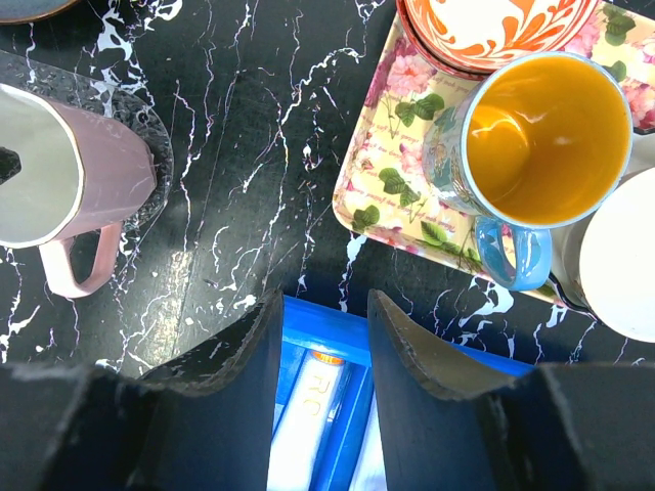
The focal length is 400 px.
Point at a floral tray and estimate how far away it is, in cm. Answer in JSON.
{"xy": [383, 199], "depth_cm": 31.8}
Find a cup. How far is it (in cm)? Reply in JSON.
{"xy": [528, 155], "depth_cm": 29.4}
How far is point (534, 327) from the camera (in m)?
0.336
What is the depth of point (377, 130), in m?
0.310
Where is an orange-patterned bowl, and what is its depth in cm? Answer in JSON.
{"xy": [474, 35], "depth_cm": 27.1}
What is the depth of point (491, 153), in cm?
30.0
